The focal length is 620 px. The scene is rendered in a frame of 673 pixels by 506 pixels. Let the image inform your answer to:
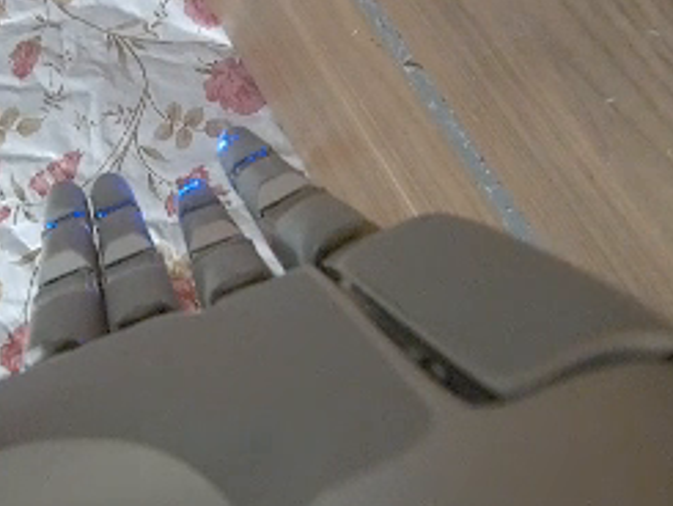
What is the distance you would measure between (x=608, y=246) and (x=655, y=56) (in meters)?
0.09

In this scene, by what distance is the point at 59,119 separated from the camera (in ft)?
1.73

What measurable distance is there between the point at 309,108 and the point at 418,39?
188mm

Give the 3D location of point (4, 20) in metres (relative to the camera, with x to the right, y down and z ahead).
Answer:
(-0.331, -0.217, 0.548)

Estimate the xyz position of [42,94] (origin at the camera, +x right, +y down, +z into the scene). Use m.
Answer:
(-0.275, -0.137, 0.532)

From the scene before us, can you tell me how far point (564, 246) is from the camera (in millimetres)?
305

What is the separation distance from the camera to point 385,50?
1.107 feet

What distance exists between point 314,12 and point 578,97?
0.19 meters

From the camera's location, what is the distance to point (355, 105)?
16.12 inches

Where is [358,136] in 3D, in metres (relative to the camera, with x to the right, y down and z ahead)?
(0.012, -0.072, 0.431)

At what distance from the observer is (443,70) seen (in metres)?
0.30

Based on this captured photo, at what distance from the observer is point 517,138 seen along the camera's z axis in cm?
28.9

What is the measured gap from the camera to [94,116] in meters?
0.54

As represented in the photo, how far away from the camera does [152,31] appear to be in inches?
22.49

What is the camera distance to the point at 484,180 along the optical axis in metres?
0.33
